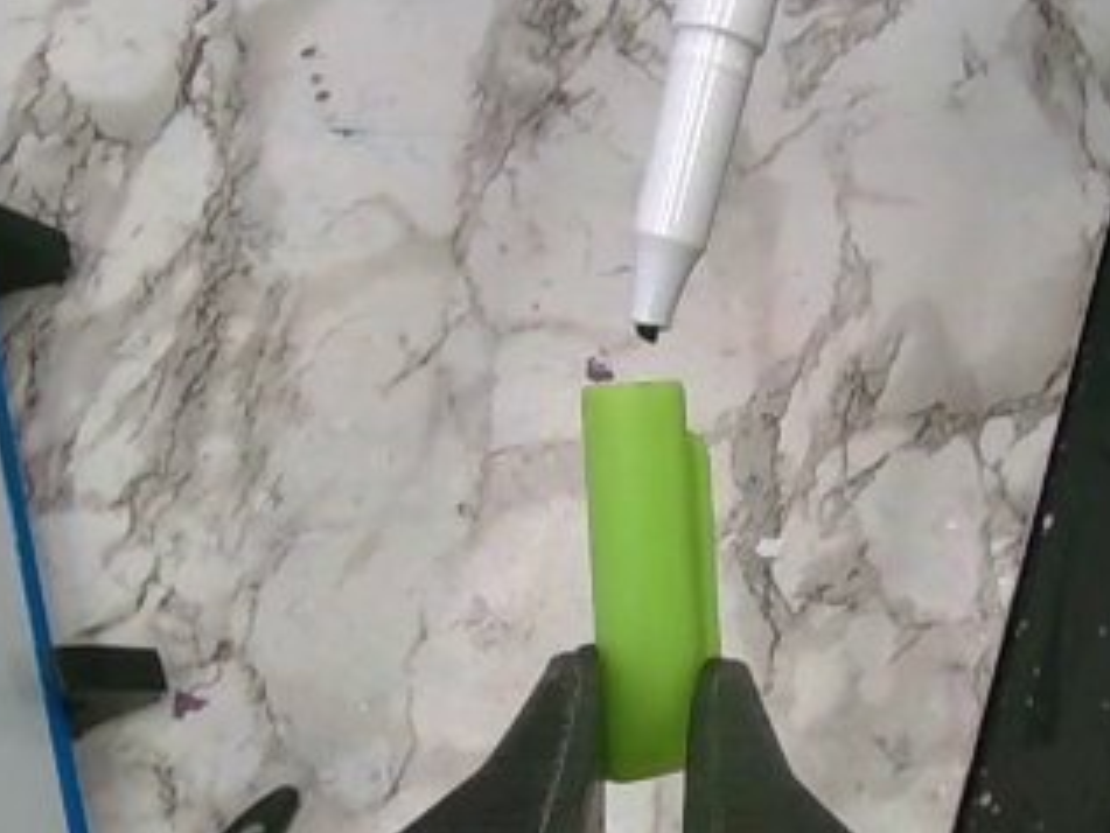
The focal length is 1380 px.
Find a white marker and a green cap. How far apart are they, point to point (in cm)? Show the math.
White marker: pixel (719, 26), depth ≈ 13.3 cm
Green cap: pixel (649, 484), depth ≈ 14.2 cm
Difference in the image plane ≈ 4.5 cm
Depth difference = 14.2 - 13.3 = 0.9 cm
Distance = √(difference in the image plane² + depth difference²) = √(4.5² + 0.9²) = 4.6 cm
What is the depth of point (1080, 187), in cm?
46.3
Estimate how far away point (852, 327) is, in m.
0.435
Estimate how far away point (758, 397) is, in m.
0.423
